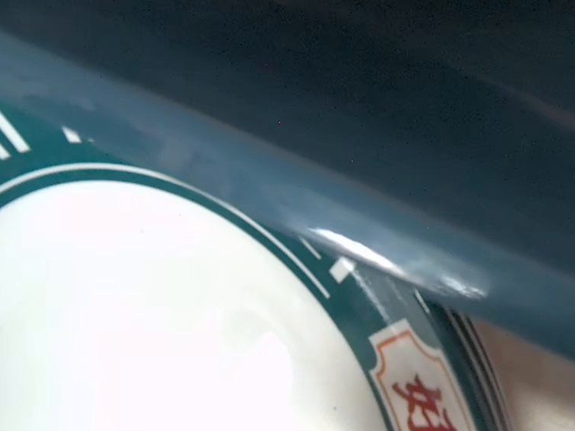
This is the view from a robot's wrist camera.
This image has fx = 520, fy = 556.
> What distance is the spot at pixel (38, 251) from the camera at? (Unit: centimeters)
Maybe 15.2cm.
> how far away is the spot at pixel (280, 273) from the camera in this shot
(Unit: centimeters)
That's 11.9cm.
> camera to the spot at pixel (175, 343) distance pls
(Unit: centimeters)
Maybe 14.2cm.
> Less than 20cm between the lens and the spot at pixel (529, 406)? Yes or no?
Yes.
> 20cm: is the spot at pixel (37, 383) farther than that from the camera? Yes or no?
No.
